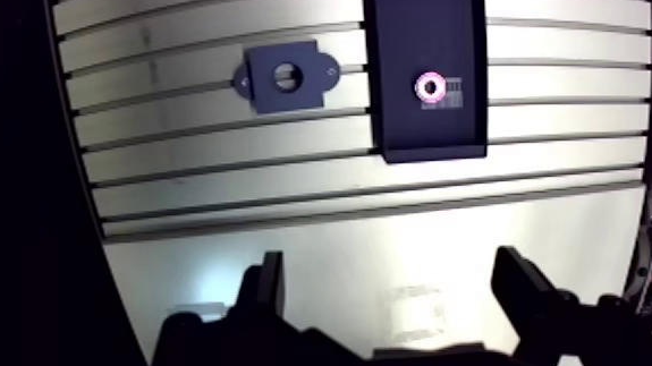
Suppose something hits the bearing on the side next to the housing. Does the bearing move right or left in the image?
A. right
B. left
A

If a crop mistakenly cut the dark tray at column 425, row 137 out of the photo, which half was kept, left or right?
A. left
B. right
A

